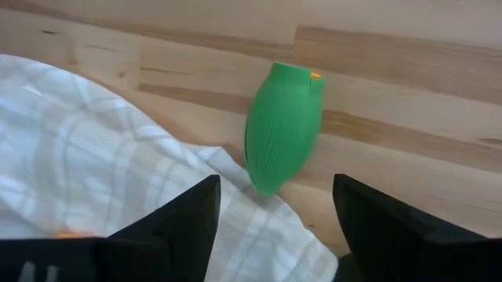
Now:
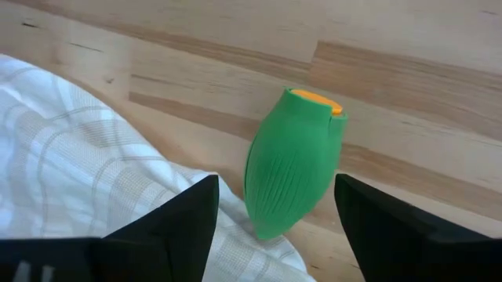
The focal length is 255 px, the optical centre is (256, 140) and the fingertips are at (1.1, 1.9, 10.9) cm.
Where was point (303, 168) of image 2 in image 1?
[290, 127]
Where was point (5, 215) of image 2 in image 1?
[30, 201]
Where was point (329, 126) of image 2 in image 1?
[310, 87]
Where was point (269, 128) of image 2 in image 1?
[262, 98]
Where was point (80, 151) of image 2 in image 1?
[100, 134]
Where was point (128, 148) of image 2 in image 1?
[141, 130]
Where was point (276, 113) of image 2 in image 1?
[266, 84]
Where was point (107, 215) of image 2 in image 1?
[124, 191]
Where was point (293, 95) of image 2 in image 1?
[279, 64]
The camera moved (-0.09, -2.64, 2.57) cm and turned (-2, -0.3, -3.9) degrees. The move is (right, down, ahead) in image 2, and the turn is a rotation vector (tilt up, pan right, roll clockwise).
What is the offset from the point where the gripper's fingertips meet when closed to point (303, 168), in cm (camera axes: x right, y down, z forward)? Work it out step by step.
In image 1: (290, 127)
Lens distortion: small
Corrected for the turn = (290, 127) rotated by (2, 0.3, 3.9) degrees = (293, 120)
Disparity in y = 120 - 168 = -48 px
Pixels from centre = 120 - 140 = -20 px
Depth = (focal length * move down - pixels from centre * move ahead) / disparity = (255 * (-2.64) - (-20) * 2.57) / (-48) = (-673.2 - (-51.4)) / (-48) = -621.8 / (-48) = 13.0 cm
Right of the camera = (x - centre x) * depth / focal length = (303 - 256) * 13.0 / 255 = 2.4 cm
Down from the camera = (y - centre y) * depth / focal length = (168 - 140) * 13.0 / 255 = 1.4 cm
Offset = (right, down, depth) - fingertips = (2.4, 1.4, 13.0) - (1.1, 1.9, 10.9) = (1.3, -0.5, 2.1) cm
Between the fingers? no
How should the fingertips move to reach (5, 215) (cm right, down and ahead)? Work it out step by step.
In image 1: (30, 201)
Lens distortion: small
Corrected for the turn = (30, 201) rotated by (2, 0.3, 3.9) degrees = (31, 176)
Disparity in y = 176 - 215 = -39 px
Pixels from centre = 176 - 140 = 36 px
Depth = (focal length * move down - pixels from centre * move ahead) / disparity = (255 * (-2.64) - 36 * 2.57) / (-39) = (-673.2 - 92.52) / (-39) = -765.72 / (-39) = 19.6 cm
Right of the camera: about -19.5 cm
Down from the camera: about 5.8 cm
Offset = (right, down, depth) - fingertips = (-19.5, 5.8, 19.6) - (1.1, 1.9, 10.9) = (-20.6, 3.9, 8.7) cm
Between the fingers? no
